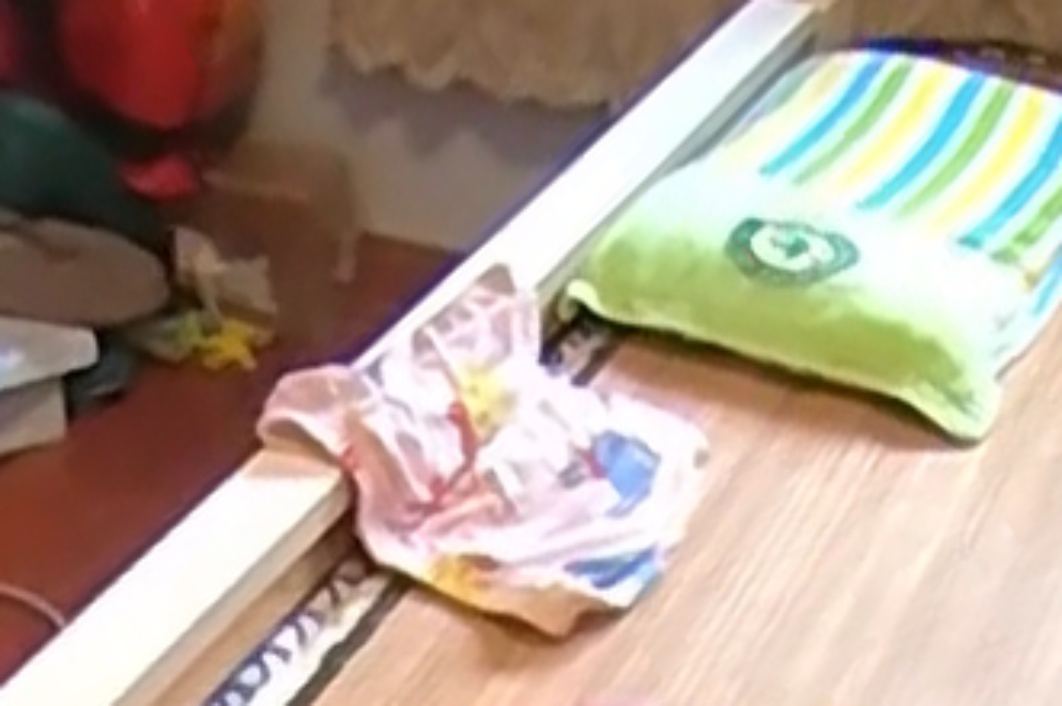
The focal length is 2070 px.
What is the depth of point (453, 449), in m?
1.110
